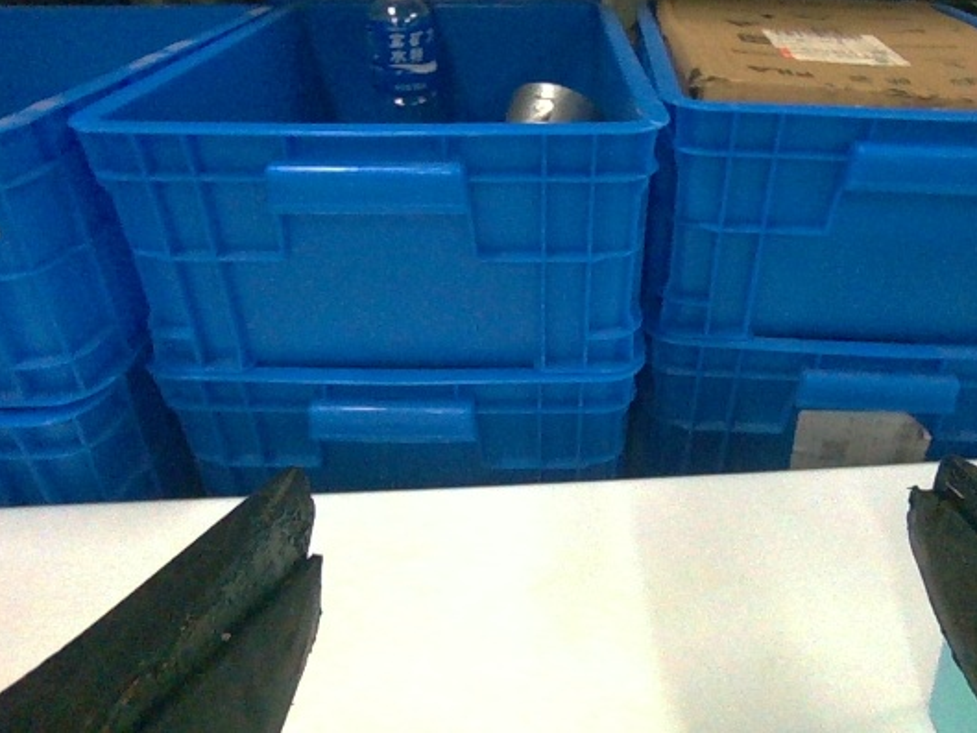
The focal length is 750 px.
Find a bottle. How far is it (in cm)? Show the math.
Location: (403, 36)
Edge pixels: (368, 41), (436, 38)
Size in pixels = √((436 - 368)² + (41 - 38)²) = 68 px
Physical size ≈ 6.0 cm
Depth = focal length · physical size / size in pixels = 750 · 6.0 / 68 = 66.2 cm
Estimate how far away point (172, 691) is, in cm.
7.0
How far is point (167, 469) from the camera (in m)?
0.503
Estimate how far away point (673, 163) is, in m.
0.446
